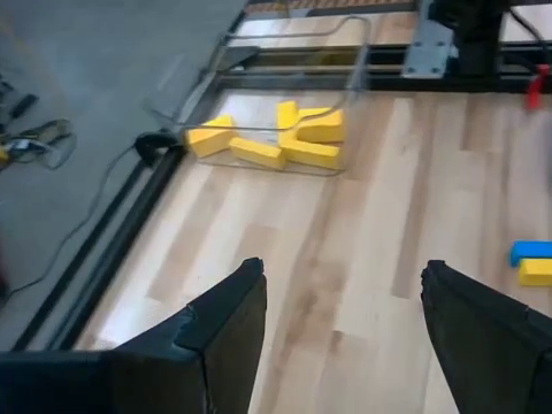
Operator: Assuming the gripper stays put, which way should the small rectangular blue block at (529, 248) be moved to align with it? Answer left or right.
Robot: left
Operator: What camera-frame translation would place the yellow block at (544, 271) exactly where the small rectangular blue block at (529, 248) is (left/right, up/down, forward/back)? [centimeters]
Robot: left: 0.5 / up: 1.8 / forward: 1.4
